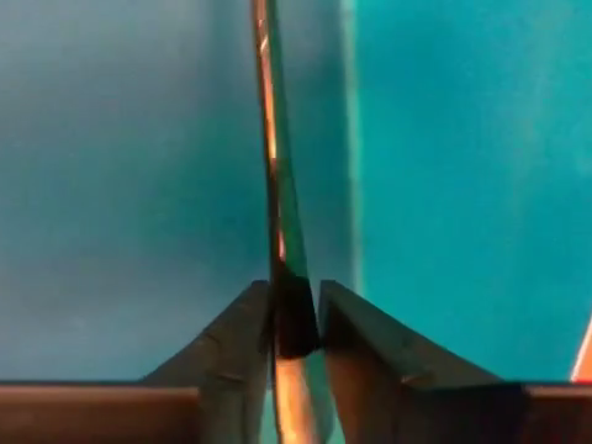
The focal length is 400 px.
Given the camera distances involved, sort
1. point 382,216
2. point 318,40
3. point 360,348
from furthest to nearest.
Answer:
point 382,216 → point 318,40 → point 360,348

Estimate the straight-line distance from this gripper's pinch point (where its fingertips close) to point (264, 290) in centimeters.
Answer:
1.5

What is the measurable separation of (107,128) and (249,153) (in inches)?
1.39

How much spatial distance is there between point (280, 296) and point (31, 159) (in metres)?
0.07

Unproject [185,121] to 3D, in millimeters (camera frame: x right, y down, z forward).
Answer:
(-27, -25, 96)

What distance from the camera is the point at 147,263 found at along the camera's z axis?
0.356ft

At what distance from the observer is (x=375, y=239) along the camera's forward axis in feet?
0.43

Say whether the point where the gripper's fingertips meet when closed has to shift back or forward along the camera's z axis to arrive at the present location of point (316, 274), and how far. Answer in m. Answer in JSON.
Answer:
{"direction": "forward", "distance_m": 0.019}

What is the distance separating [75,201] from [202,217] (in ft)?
0.11

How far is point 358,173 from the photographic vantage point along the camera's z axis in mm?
120

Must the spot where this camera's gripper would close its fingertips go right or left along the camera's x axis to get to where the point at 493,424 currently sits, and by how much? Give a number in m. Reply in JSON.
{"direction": "right", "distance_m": 0.020}

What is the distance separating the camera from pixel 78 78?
0.08 meters

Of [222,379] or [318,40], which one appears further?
[318,40]

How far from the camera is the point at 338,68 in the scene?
0.10 metres

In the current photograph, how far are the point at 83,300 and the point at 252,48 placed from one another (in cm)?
8.1

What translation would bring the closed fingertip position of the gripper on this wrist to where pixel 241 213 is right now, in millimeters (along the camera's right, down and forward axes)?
(-16, -22, 3)

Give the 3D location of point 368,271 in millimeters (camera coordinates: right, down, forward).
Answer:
(24, 17, 135)

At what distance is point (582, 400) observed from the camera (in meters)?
0.04

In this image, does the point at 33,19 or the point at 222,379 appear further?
the point at 33,19

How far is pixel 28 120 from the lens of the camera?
0.275 ft

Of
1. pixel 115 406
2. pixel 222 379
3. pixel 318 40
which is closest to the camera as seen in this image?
pixel 115 406

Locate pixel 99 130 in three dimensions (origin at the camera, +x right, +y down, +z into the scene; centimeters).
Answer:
(-4.6, -2.2, 9.0)

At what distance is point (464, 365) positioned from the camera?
0.213 ft

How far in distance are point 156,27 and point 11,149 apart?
4.3 cm

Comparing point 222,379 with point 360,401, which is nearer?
point 222,379

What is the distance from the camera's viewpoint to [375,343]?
2.81 inches

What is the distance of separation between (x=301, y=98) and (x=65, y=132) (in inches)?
2.27
